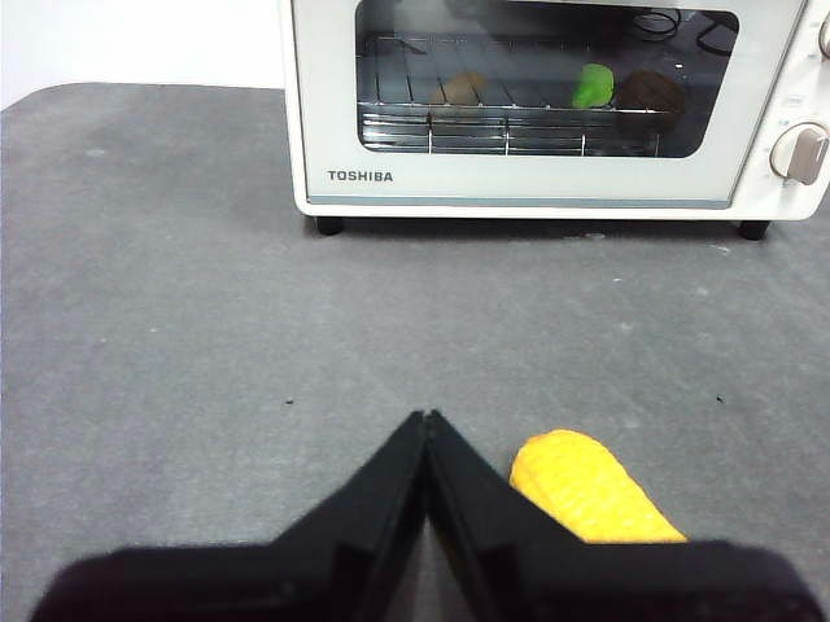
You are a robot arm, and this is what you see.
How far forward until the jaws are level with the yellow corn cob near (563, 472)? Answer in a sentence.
Projected onto the approach axis, the distance from the fingertips to the yellow corn cob near (563, 472) comes to 7.7 cm.
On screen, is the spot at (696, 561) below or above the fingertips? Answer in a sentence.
The spot at (696, 561) appears below the fingertips in the camera image.
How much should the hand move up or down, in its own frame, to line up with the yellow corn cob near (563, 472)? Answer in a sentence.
The up/down offset of the yellow corn cob near (563, 472) from the tool axis, in the gripper frame, is 6.0 cm down.
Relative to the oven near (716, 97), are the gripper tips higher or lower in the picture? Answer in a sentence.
The gripper tips are lower in the picture.
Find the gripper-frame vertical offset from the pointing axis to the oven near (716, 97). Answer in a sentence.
The up/down move of the end effector in its own frame that lines it up with the oven near (716, 97) is 6.7 cm up.
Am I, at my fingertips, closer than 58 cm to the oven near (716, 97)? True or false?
true
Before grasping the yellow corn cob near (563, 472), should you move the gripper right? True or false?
true
